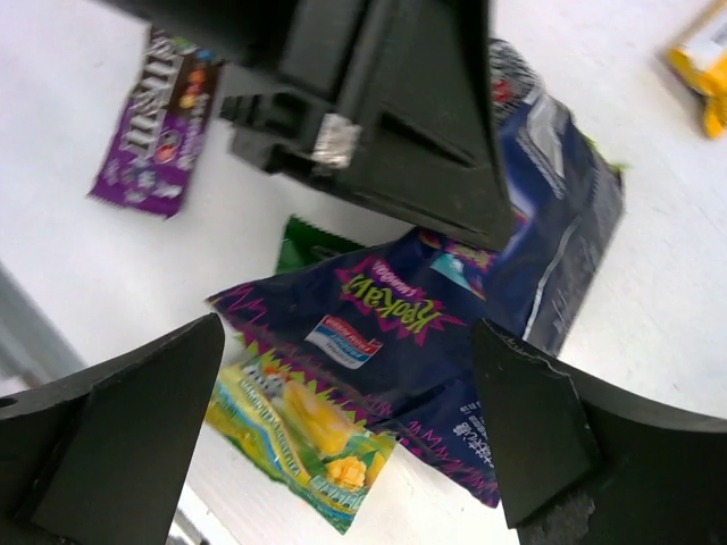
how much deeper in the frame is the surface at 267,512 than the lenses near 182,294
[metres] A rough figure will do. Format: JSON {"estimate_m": null}
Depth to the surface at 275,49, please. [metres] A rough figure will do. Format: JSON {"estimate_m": 0.09}
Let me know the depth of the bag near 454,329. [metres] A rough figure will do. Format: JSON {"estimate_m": 0.17}
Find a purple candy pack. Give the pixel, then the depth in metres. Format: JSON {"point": [155, 126], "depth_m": 0.28}
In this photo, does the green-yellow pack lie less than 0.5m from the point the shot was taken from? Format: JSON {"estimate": true}
